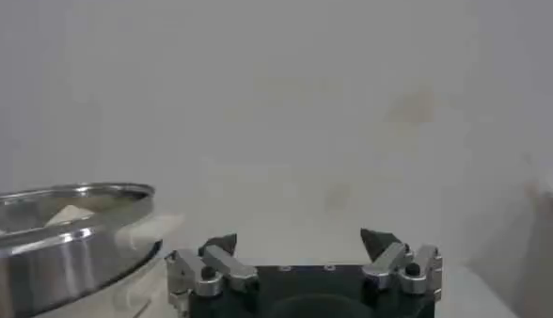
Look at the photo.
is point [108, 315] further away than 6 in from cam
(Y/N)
Y
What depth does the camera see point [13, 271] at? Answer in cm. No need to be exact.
Maybe 25 cm.
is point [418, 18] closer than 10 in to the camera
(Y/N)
N
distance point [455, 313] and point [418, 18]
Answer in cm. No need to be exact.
Just about 52 cm.
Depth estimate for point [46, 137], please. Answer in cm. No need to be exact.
The depth is 76 cm.
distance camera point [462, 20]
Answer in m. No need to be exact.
It's about 0.56 m away.
